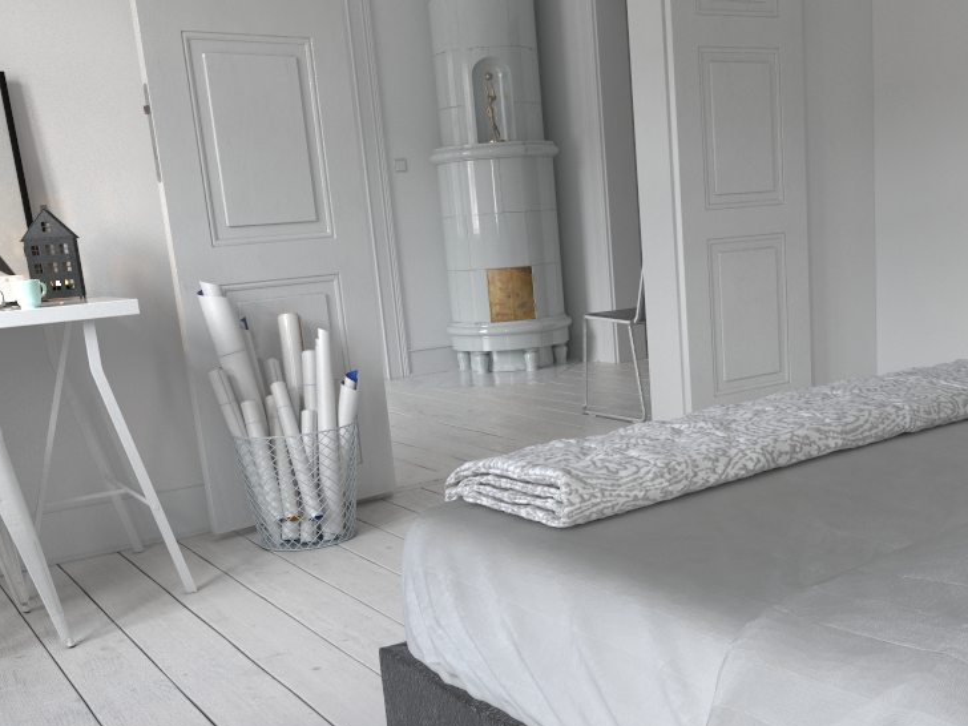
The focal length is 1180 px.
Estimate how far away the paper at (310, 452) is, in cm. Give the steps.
Edges: (307, 409), (311, 542)
Real size: about 40.2 cm
Size in pixels = sqrt((311 - 307)^2 + (542 - 409)^2) = 133 px
Distance = focal length * real size / size in pixels = 1180 * 40.2 / 133 = 356.7 cm
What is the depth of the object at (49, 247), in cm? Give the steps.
Edges: (45, 205), (59, 298)
Real size: about 25.2 cm
Size in pixels = sqrt((59 - 45)^2 + (298 - 205)^2) = 94 px
Distance = focal length * real size / size in pixels = 1180 * 25.2 / 94 = 316.3 cm
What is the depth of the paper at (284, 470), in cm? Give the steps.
Edges: (271, 395), (291, 524)
Real size: about 39.1 cm
Size in pixels = sqrt((291 - 271)^2 + (524 - 395)^2) = 131 px
Distance = focal length * real size / size in pixels = 1180 * 39.1 / 131 = 352.2 cm
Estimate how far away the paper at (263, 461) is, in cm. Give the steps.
Edges: (249, 399), (279, 526)
Real size: about 38.4 cm
Size in pixels = sqrt((279 - 249)^2 + (526 - 399)^2) = 130 px
Distance = focal length * real size / size in pixels = 1180 * 38.4 / 130 = 348.6 cm
